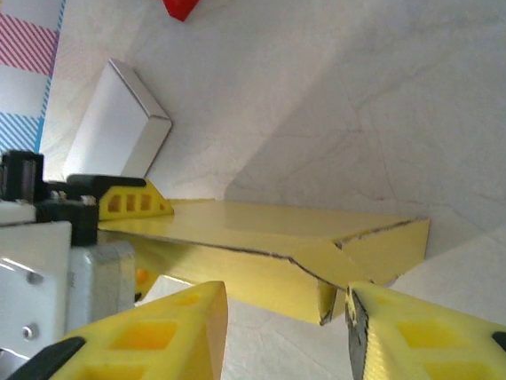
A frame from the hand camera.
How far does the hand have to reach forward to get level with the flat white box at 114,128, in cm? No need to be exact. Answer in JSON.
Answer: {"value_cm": 34}
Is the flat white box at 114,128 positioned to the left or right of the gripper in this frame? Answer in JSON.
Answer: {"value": "left"}
